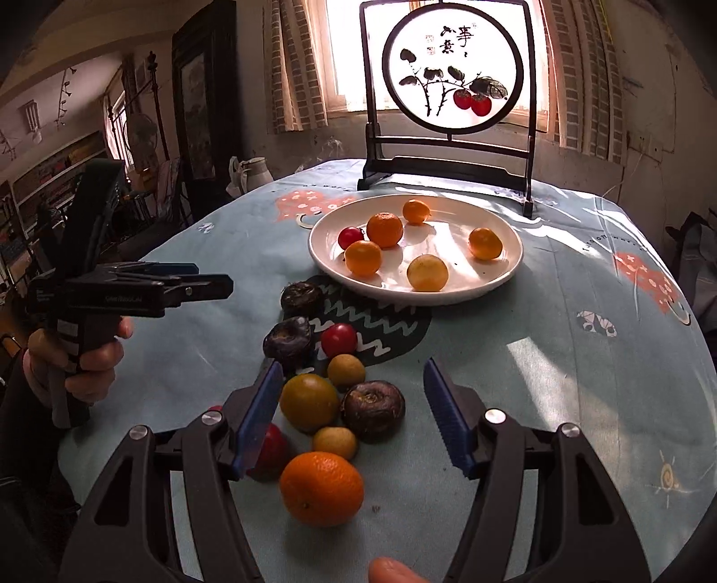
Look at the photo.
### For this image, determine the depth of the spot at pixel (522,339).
Around 20.5 cm.

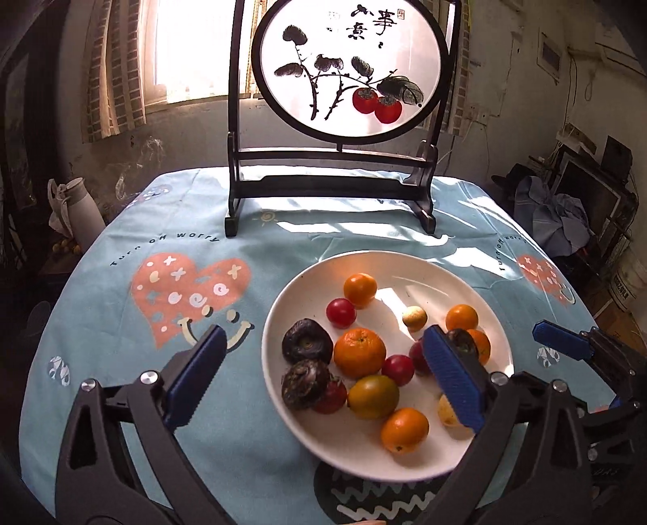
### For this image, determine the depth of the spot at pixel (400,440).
Around 13.7 cm.

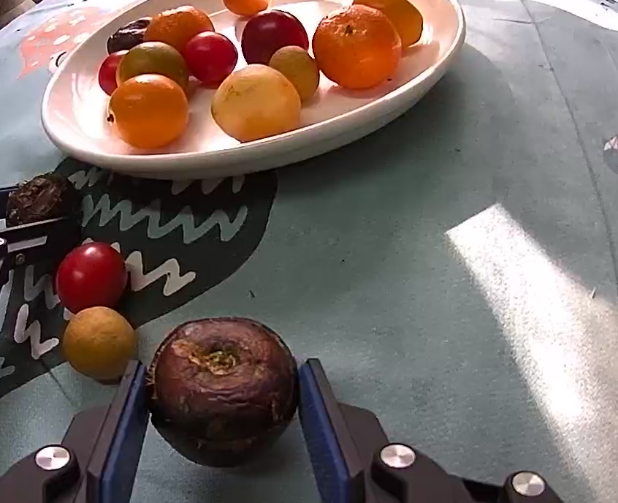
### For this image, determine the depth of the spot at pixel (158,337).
Around 15.9 cm.

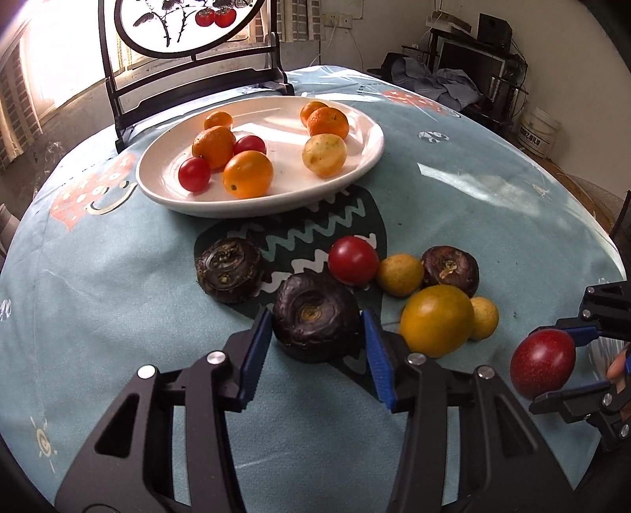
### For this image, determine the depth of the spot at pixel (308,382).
Around 11.0 cm.

